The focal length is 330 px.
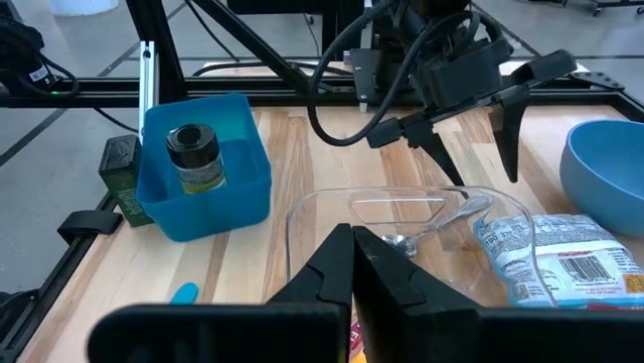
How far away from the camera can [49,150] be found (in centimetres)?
186.4

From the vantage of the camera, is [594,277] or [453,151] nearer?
[594,277]

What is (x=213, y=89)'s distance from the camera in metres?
0.571

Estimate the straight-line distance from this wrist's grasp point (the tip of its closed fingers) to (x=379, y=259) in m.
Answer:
0.032

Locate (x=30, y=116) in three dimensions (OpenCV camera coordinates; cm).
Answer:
(-191.8, -44.0, 213.6)

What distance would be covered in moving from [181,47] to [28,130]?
4.661 feet

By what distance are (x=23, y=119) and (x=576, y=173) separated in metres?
2.864

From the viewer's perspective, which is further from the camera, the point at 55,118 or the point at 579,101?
the point at 55,118

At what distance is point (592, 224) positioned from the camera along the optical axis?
0.999 feet

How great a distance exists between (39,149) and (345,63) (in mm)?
2072

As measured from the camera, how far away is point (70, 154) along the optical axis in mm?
1829

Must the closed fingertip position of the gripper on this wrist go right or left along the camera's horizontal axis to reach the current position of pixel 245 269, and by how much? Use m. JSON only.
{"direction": "left", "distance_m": 0.086}

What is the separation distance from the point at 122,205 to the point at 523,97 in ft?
1.277

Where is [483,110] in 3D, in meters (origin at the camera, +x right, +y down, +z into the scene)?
(0.264, -0.119, 0.535)

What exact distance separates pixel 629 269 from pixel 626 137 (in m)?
0.194

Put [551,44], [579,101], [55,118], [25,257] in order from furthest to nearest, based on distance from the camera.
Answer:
[551,44]
[55,118]
[25,257]
[579,101]

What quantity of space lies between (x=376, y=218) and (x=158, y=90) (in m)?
0.369

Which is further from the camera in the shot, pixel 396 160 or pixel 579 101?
pixel 579 101

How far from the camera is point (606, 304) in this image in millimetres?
252

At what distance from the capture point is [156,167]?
1.230 feet

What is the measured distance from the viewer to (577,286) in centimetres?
25.6

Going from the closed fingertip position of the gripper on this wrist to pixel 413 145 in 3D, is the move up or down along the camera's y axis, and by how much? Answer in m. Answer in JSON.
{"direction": "up", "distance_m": 0.054}

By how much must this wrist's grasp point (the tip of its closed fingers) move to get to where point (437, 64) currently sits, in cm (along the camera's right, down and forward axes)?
(7.8, -11.1, 14.4)

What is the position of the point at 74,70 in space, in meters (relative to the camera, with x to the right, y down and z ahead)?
(-2.020, -0.923, 2.650)

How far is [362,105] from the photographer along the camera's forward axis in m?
0.524

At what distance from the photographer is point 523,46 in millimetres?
3036

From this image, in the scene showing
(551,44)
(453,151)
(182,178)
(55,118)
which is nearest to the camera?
(182,178)
